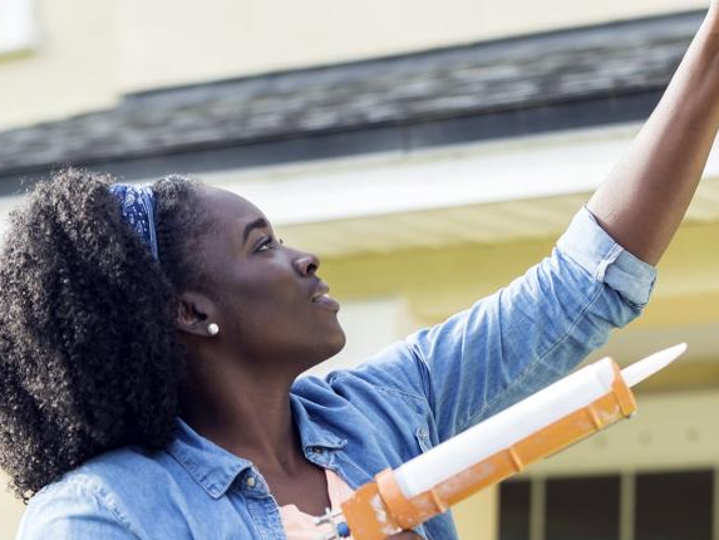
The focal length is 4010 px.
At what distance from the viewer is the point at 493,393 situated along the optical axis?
5303 mm

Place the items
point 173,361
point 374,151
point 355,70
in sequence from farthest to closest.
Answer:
point 355,70 > point 374,151 > point 173,361

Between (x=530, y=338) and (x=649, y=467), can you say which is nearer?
(x=530, y=338)

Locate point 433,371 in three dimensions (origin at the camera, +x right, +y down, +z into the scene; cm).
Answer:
(10, 13, 524)

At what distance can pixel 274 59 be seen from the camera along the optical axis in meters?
14.1

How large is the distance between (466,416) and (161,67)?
30.5 feet

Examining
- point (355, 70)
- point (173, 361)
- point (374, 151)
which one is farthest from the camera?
point (355, 70)

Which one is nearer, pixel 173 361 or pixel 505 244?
pixel 173 361

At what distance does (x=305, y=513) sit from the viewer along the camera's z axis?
4.62 meters

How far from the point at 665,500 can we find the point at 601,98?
5.50 m

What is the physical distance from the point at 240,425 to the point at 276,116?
6279 mm

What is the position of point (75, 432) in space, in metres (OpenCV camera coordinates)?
(-0.32, 0.18, 4.53)

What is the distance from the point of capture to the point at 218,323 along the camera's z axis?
4.67 m

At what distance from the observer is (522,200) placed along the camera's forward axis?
9.60 metres

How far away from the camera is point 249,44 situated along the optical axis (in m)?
14.3

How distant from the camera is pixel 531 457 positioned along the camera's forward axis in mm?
3884

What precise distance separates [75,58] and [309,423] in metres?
11.7

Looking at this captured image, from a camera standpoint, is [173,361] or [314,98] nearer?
[173,361]

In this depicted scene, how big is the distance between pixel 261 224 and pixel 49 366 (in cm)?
36

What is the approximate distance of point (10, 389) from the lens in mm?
4661

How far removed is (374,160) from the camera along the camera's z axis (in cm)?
1001

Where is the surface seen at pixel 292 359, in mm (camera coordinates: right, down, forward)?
(-77, 104, 4650)

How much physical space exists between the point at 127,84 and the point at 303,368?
395 inches
